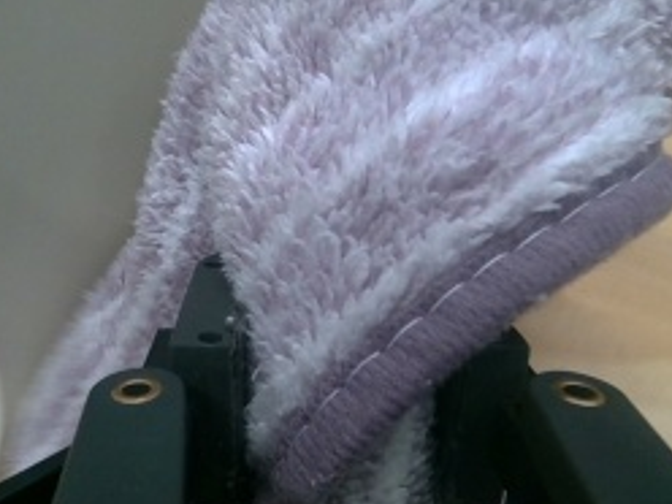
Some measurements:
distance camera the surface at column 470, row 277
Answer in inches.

2.9 in.

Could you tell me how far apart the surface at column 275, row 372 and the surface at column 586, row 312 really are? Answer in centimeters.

13.4 cm.

